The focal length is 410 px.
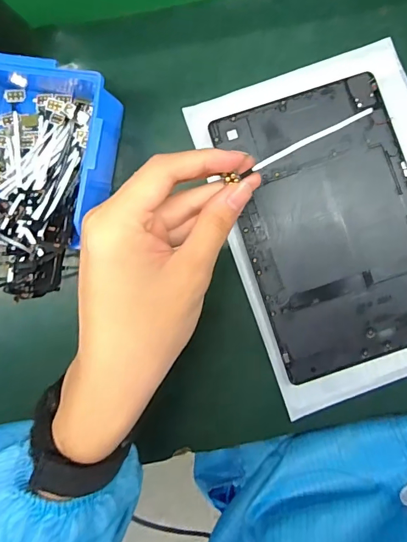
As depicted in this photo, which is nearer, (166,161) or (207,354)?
(166,161)

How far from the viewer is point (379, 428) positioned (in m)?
0.392

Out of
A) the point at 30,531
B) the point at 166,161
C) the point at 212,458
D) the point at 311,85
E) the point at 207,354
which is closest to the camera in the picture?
the point at 166,161

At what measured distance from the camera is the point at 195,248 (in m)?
0.229

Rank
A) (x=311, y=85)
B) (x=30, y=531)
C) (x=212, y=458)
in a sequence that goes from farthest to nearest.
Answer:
1. (x=212, y=458)
2. (x=311, y=85)
3. (x=30, y=531)

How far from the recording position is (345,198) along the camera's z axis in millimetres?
337

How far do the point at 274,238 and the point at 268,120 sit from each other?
10.6 centimetres

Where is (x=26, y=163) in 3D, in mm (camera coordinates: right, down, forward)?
(-146, -96, 365)

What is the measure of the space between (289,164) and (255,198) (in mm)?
43

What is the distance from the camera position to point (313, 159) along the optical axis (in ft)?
1.107

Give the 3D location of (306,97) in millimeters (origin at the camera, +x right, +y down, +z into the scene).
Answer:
(92, -157, 334)

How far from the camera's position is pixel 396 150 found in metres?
0.325

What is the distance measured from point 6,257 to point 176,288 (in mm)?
178

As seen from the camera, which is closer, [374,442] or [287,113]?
[287,113]

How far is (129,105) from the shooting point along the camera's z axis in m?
0.362

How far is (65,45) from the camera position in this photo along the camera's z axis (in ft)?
1.157

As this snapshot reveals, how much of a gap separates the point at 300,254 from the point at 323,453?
0.191m

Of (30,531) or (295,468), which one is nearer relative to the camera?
(30,531)

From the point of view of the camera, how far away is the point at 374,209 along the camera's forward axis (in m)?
0.335

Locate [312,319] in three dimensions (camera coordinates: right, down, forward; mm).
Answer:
(96, 37, 351)

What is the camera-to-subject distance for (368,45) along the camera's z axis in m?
0.318

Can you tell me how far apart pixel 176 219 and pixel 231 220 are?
0.113 feet

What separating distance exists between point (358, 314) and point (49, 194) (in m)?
0.275
